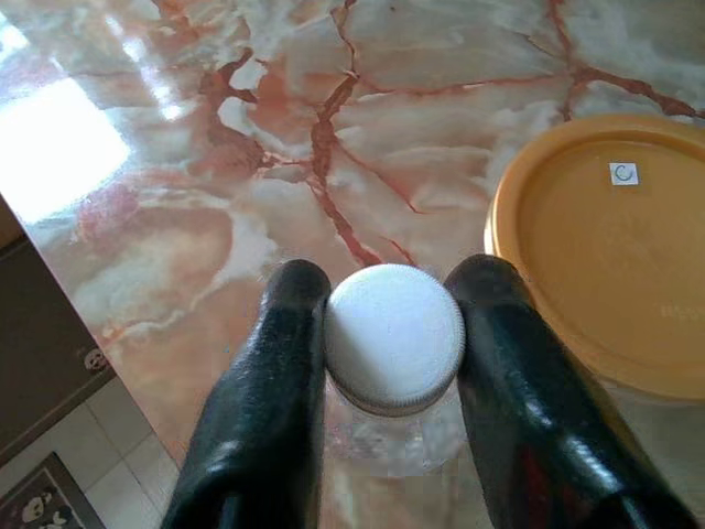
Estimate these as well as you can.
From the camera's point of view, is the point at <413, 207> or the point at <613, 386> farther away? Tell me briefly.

The point at <413, 207> is farther.

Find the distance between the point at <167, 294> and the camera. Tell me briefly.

About 23 centimeters.

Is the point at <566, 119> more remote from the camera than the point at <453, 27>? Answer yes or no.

no

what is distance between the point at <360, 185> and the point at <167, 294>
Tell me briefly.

Around 12 centimeters, point to point.

